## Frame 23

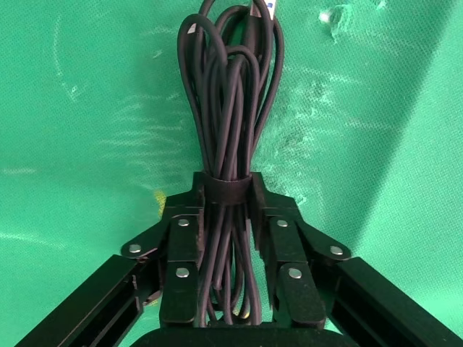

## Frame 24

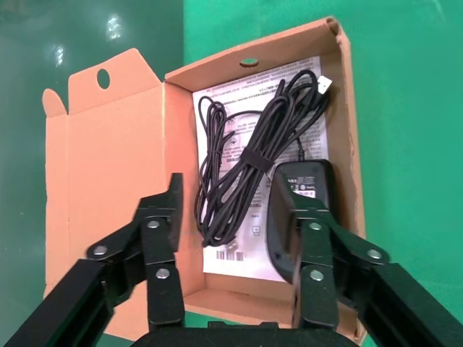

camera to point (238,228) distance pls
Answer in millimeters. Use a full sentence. Looking through the camera, point (238,228) is about 294mm away.
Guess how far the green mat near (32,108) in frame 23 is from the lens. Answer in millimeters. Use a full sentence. The green mat near (32,108) in frame 23 is at a depth of 159mm.
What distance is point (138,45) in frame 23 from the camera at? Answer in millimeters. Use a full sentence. Seen from the camera, point (138,45) in frame 23 lies at a depth of 154mm.
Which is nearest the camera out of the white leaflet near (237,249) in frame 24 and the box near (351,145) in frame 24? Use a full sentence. Weighing the white leaflet near (237,249) in frame 24 against the box near (351,145) in frame 24 for camera distance, the nearer is the box.
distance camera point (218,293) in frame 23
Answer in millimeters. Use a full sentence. The distance from the camera to point (218,293) in frame 23 is 162mm.
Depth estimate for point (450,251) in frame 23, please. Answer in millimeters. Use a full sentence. From the lens, point (450,251) in frame 23 is about 186mm away.
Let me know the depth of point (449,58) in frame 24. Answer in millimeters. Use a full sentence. The depth of point (449,58) in frame 24 is 232mm.
